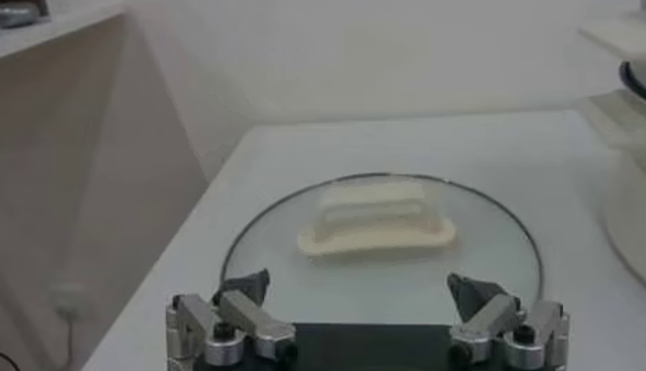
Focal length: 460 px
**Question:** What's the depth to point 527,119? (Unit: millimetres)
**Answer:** Point 527,119 appears at a camera distance of 614 mm.

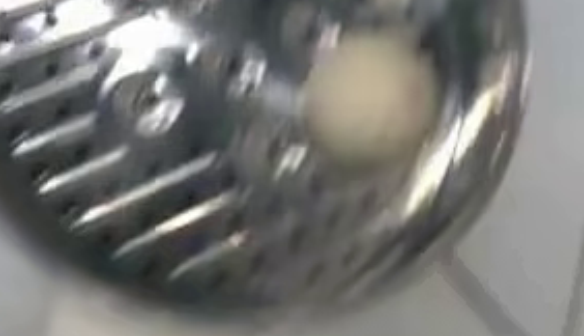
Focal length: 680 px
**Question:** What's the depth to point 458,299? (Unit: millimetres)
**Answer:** Point 458,299 appears at a camera distance of 545 mm.

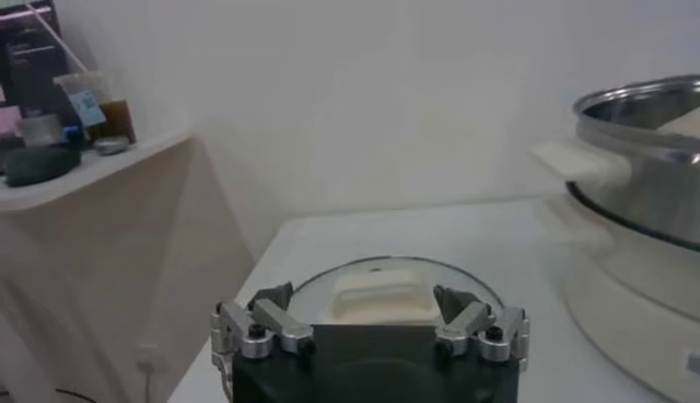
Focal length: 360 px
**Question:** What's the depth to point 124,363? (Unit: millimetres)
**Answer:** Point 124,363 appears at a camera distance of 1003 mm.

